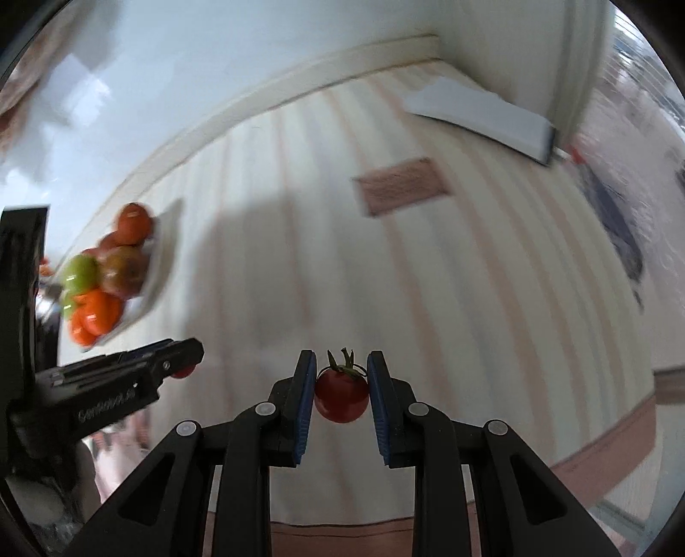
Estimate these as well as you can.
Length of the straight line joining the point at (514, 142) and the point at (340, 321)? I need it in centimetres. Just about 23.8 centimetres.
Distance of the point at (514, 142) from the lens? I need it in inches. It's 7.3 inches away.
